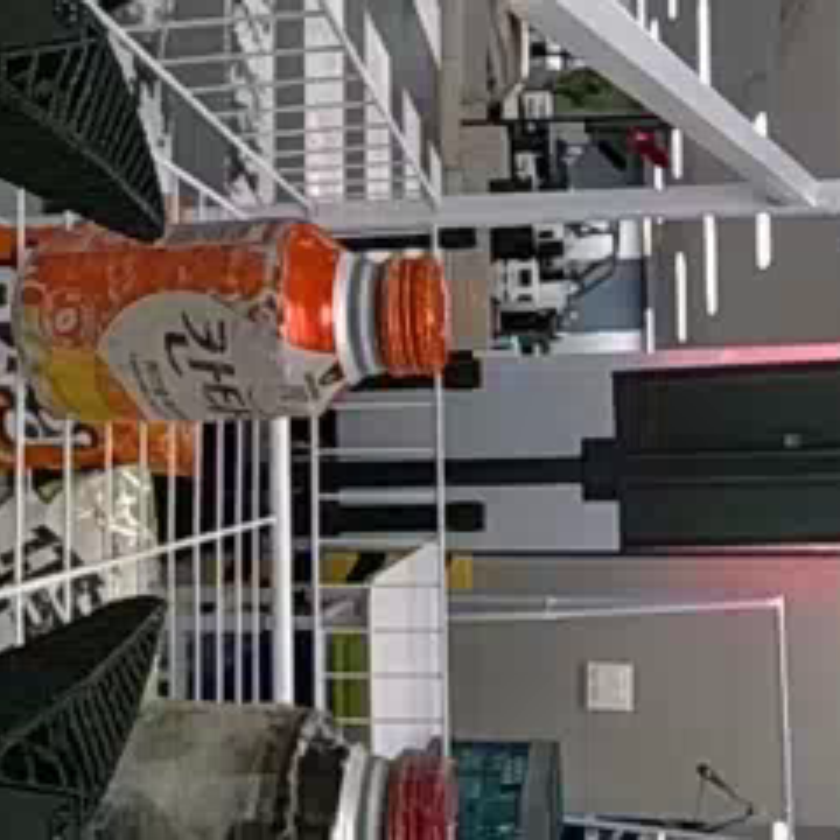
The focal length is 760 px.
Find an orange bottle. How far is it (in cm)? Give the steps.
Position in the image: (229, 323)
Edge pixels: (15, 328), (445, 312)
Size in pixels = sqrt((445 - 15)**2 + (328 - 312)**2) = 430 px
Actual size ~ 13.1 cm
Depth = focal length * actual size / size in pixels = 760 * 13.1 / 430 = 23.2 cm
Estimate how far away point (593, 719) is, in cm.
203.6
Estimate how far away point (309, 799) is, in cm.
21.7
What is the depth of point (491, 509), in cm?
208.7
